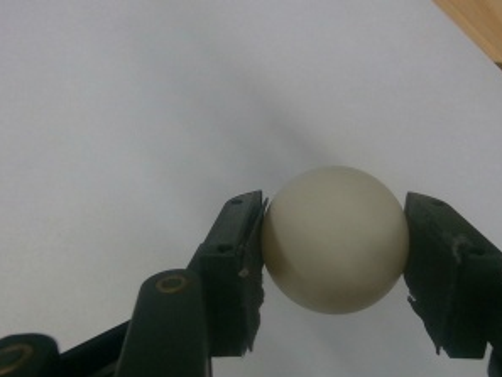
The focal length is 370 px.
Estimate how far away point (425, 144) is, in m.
0.260
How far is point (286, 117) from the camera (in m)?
0.240
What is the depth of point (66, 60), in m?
0.215
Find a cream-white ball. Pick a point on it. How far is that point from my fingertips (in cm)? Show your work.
Where the fingertips would meet: pixel (325, 224), depth ~ 11.2 cm
Cream-white ball: pixel (333, 237), depth ~ 8.6 cm
Forward = object depth - fingertip depth = 8.6 - 11.2 = -2.6 cm
Right of the fingertips ~ 0.0 cm
Down from the fingertips ~ 0.2 cm
Straight-line distance = sqrt(forward**2 + right**2 + down**2) = sqrt((-2.6)**2 + 0.0**2 + 0.2**2) = 2.6 cm
